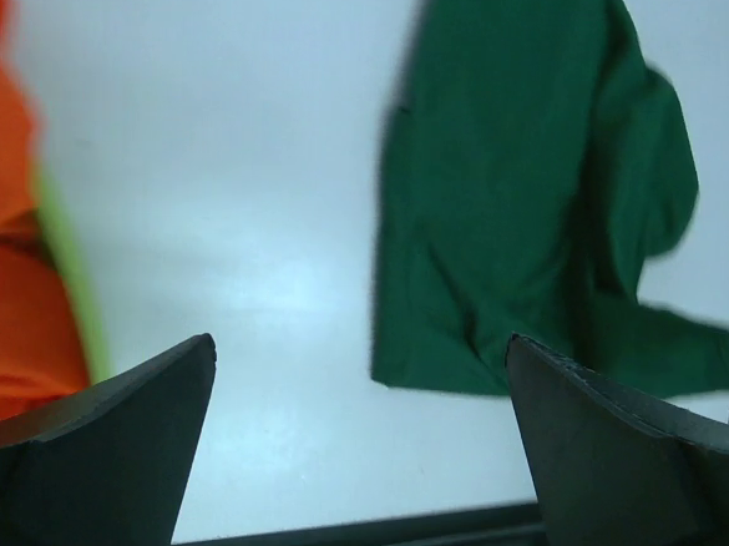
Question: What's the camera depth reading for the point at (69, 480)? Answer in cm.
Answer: The camera is separated from the point at (69, 480) by 8 centimetres.

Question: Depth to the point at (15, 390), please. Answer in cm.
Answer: Seen from the camera, the point at (15, 390) lies at a depth of 23 centimetres.

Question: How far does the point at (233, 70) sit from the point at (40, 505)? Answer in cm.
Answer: A straight line from the point at (40, 505) to the point at (233, 70) would be 33 centimetres long.

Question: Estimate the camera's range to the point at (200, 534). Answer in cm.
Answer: The distance between the lens and the point at (200, 534) is 35 centimetres.

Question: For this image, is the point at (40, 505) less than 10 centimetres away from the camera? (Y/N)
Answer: Y

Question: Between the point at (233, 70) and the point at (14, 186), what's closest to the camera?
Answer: Between the point at (233, 70) and the point at (14, 186), the lens is nearest to the point at (14, 186).

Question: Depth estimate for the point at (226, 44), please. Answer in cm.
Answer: The camera sees the point at (226, 44) at a depth of 34 centimetres.

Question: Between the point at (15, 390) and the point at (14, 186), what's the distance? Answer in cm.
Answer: The point at (15, 390) and the point at (14, 186) are 10 centimetres apart.

